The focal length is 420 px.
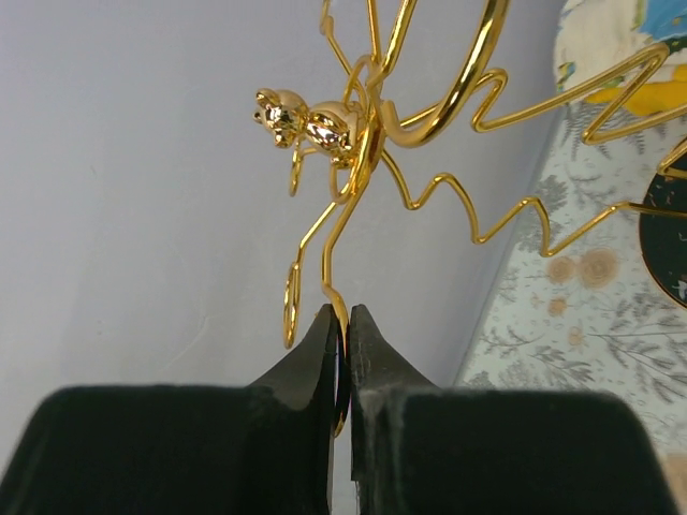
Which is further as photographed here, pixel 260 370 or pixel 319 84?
pixel 260 370

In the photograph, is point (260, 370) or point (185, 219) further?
point (260, 370)

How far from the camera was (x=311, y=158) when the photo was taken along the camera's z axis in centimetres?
45.3

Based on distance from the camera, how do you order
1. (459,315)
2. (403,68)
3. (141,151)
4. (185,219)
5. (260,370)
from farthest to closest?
(459,315) > (260,370) > (403,68) > (185,219) > (141,151)

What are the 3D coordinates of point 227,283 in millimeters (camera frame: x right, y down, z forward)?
(-132, 23, 461)

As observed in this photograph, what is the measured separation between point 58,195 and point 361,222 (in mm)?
304

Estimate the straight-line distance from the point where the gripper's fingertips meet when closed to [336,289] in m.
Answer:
0.353

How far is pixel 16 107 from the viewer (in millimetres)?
362

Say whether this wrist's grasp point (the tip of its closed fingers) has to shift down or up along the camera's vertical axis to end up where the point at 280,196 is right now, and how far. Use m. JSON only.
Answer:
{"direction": "up", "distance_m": 0.089}

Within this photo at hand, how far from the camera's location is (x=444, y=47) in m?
0.466

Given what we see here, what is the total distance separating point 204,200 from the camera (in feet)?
1.412

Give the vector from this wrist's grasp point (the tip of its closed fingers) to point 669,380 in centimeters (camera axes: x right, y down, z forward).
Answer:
(24.5, 7.1, 16.5)

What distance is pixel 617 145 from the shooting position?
15.70 inches

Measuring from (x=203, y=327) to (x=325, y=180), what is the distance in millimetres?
212

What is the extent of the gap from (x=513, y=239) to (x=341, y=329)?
1.414 feet

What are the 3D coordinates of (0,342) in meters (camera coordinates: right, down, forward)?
(-0.340, 0.079, 0.407)

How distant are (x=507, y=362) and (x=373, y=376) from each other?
16.68 inches

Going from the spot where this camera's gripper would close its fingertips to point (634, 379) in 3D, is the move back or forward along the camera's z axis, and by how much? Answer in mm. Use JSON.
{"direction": "forward", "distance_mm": 187}

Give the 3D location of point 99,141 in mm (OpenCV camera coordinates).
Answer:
(-231, -113, 388)

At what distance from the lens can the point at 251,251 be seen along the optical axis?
45.9 cm

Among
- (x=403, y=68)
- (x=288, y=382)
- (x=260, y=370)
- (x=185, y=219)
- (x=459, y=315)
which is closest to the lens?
(x=288, y=382)

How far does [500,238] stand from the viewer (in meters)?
0.520

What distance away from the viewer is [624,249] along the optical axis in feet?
1.213

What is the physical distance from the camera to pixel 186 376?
1.553 ft

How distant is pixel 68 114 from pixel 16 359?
24.8 cm

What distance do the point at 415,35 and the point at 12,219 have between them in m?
0.441

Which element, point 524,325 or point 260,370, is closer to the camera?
point 524,325
